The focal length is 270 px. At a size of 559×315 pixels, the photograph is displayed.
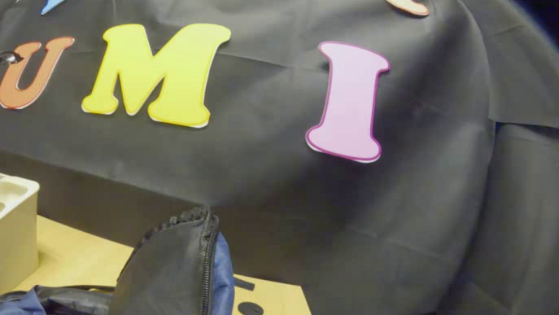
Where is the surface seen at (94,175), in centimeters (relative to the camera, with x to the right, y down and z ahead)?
(-44.1, 2.6, 54.0)

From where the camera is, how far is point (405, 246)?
56.3cm

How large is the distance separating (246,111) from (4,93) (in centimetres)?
83.3

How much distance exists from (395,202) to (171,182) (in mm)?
506

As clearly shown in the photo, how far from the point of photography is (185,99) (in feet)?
1.876

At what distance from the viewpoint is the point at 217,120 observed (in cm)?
56.8

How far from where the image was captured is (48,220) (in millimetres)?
525

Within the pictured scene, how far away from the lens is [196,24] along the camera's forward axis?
23.32 inches

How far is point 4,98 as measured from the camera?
1.714 feet

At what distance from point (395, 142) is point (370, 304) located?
1.449 feet

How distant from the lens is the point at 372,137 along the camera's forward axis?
562 mm

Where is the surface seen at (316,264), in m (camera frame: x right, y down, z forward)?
(0.098, 0.277, 0.585)

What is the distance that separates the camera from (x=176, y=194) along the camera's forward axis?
1.801 feet

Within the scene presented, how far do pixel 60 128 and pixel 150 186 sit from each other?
34.7 centimetres

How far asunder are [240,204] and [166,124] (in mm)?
264

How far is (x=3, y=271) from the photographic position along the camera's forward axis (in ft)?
0.685

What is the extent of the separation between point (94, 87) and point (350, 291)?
883mm

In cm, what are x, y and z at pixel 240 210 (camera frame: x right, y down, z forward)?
(-8.3, 12.8, 56.2)
